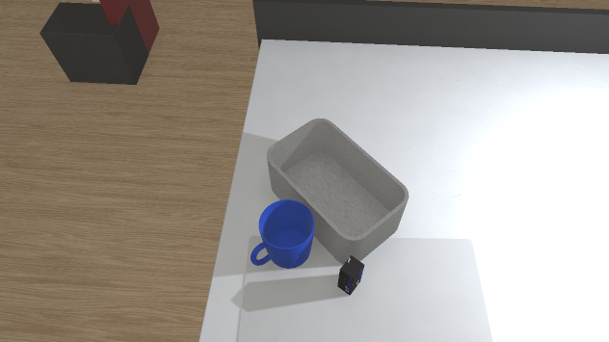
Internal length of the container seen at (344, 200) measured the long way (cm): 22.5
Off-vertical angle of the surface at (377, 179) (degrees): 0
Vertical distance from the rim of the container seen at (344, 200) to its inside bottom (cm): 9.3
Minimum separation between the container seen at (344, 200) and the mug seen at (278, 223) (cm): 0.5
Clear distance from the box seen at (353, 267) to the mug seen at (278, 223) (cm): 6.4
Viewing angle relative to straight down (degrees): 35
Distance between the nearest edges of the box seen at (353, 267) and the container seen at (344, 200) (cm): 1.5
